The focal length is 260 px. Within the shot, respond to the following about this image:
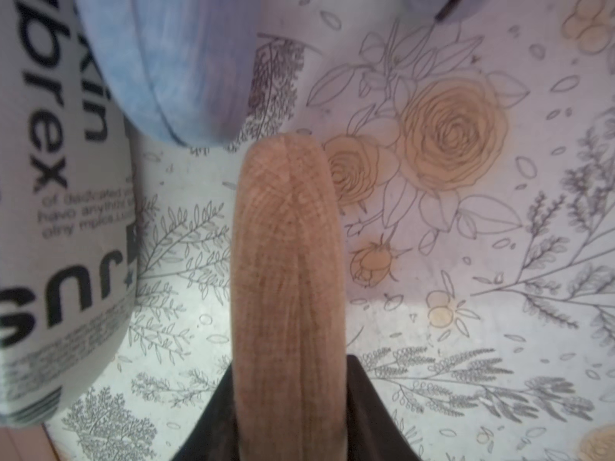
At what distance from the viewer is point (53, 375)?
7.5 centimetres

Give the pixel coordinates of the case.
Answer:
(288,239)

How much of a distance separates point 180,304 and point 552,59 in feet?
0.553

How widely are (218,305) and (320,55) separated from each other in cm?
10.9

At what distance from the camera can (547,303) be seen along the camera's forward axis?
10.9 centimetres

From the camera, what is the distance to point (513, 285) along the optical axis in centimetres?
10.8

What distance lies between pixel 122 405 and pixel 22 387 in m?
0.081

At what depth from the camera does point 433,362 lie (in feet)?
0.391

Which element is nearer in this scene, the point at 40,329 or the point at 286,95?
the point at 40,329

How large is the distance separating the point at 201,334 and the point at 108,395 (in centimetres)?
6.1

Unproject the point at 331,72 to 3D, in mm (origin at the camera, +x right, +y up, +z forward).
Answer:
(9, 54, 95)

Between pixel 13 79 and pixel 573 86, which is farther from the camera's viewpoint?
pixel 573 86

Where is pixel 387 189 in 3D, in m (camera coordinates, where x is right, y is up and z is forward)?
(0.031, 0.015, 0.103)

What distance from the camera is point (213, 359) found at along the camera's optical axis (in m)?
0.131

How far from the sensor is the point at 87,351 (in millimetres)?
86

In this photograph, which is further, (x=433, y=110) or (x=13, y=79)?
(x=433, y=110)

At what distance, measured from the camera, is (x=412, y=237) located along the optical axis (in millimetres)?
107

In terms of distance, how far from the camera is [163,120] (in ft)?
0.212
